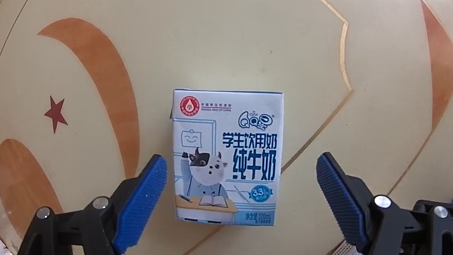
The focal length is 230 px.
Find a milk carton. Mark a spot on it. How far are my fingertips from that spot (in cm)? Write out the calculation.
Where the fingertips would meet: pixel (243, 157), depth: about 13.1 cm
Milk carton: pixel (228, 135), depth: about 12.5 cm
Forward = object depth - fingertip depth = 12.5 - 13.1 = -0.6 cm
Right of the fingertips: about -0.8 cm
Down from the fingertips: about -1.5 cm
Straight-line distance = sqrt(forward^2 + right^2 + down^2) = sqrt((-0.6)^2 + (-0.8)^2 + (-1.5)^2) = 1.8 cm
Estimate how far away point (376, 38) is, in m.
0.17
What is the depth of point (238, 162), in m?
0.13
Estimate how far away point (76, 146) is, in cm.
17.0
